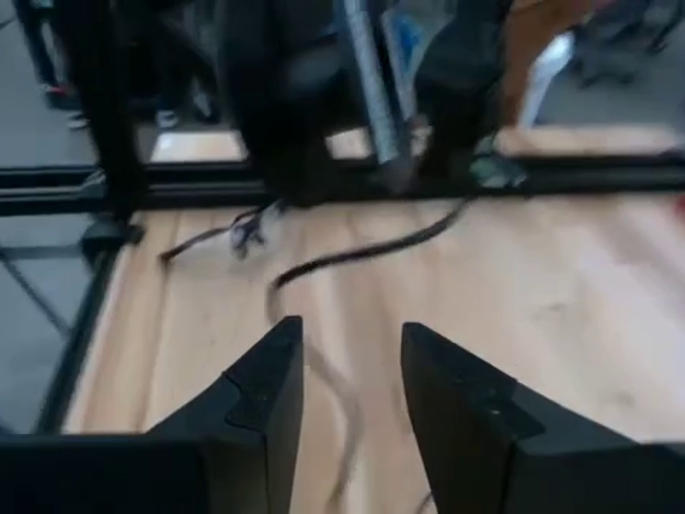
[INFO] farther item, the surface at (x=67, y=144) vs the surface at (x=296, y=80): the surface at (x=67, y=144)
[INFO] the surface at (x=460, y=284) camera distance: 43.5 centimeters
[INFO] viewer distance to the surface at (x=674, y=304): 43.6 centimeters
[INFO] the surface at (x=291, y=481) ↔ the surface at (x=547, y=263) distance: 43.6 centimeters
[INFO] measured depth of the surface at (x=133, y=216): 47.8 centimeters
